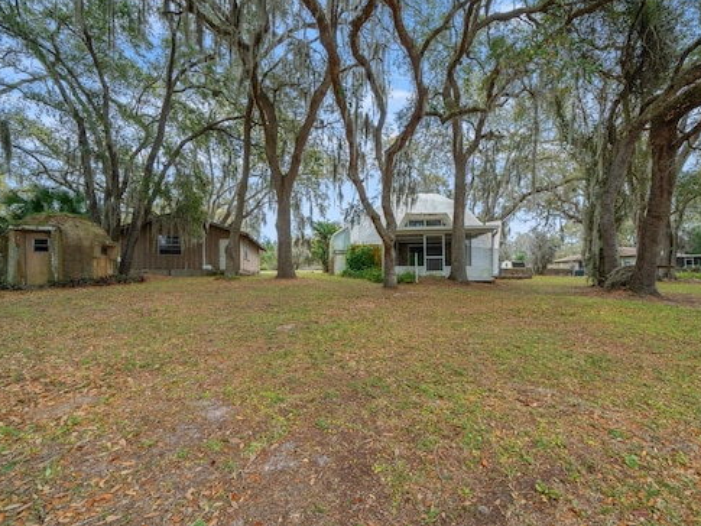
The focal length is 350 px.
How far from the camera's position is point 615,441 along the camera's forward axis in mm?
2172

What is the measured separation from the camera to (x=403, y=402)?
290cm

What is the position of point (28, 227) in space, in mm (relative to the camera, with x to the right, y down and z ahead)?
(-9264, -985, 11531)

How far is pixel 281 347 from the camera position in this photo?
4564mm

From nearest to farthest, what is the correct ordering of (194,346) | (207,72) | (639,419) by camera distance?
(639,419), (194,346), (207,72)

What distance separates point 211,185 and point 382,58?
39.3 feet

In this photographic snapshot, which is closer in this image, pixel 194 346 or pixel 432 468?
pixel 432 468

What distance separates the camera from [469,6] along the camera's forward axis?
7.77 meters

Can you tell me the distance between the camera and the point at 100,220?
1447 centimetres

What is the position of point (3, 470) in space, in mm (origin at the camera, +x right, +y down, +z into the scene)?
(-2059, 1262, 2330)

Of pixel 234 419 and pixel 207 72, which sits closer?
pixel 234 419

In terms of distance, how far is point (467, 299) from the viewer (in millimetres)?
8236

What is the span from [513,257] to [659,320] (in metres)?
49.2

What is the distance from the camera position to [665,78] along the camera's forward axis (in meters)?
8.84

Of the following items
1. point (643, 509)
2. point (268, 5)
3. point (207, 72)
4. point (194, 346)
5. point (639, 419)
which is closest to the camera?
point (643, 509)

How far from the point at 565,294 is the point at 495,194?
25.4 feet

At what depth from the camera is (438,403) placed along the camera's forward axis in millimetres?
2836

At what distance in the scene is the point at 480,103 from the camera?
36.0ft

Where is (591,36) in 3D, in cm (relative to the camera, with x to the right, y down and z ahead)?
(639, -593, 860)

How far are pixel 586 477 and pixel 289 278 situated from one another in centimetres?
1288

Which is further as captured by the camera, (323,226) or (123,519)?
(323,226)

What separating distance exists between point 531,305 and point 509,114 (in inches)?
366

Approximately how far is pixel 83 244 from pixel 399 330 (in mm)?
11605
